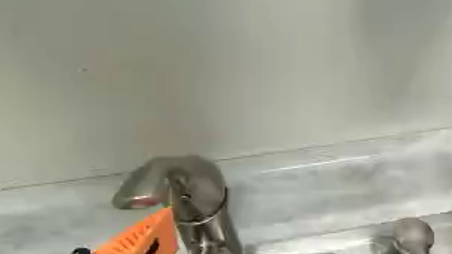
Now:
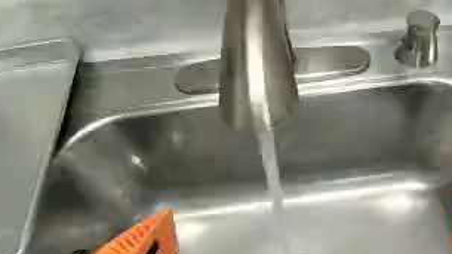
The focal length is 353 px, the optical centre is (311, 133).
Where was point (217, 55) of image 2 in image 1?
out of view
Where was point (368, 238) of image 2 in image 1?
out of view
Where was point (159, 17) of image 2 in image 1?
[89, 229]
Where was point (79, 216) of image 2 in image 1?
out of view
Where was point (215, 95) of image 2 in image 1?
out of view
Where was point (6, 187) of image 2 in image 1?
out of view
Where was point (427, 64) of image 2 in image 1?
out of view
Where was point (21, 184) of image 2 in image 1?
out of view
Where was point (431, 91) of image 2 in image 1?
out of view
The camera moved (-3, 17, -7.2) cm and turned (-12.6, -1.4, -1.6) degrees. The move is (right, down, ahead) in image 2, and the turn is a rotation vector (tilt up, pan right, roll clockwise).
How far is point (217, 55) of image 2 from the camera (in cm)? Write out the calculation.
Match in image 1: out of view, so can't triangulate
Depth by eye ~ 49.4 cm
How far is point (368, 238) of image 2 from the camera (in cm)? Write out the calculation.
Match in image 1: out of view, so can't triangulate
Depth by eye ~ 55.5 cm
